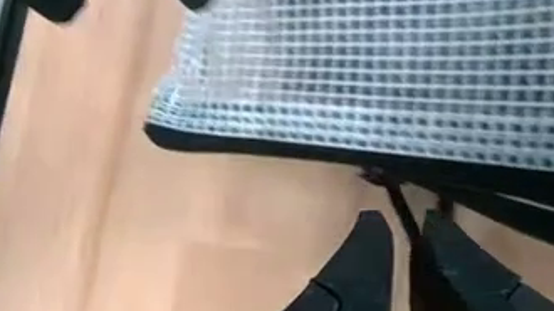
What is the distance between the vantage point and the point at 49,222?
0.223m

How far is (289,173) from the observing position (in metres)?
0.171

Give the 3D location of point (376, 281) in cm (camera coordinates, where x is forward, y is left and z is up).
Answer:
(7.3, -1.4, -1.7)

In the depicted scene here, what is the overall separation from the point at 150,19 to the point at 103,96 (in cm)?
3.5

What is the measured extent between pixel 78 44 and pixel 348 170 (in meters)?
0.135

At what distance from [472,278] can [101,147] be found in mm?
172

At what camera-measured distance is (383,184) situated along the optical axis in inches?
5.98

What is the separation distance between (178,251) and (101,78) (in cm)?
8.0

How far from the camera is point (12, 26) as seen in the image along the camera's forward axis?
0.257 meters

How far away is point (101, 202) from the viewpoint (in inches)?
8.32

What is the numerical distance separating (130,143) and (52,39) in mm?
69

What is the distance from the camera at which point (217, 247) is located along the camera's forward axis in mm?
180

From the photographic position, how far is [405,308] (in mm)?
97

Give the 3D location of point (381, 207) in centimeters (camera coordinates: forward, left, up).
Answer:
(15.1, -3.0, -1.5)

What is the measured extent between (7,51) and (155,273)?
130 mm

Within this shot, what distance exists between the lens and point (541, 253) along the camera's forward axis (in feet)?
0.409

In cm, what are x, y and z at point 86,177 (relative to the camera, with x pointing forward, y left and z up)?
(21.8, 7.0, -0.8)

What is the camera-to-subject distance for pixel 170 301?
185 millimetres
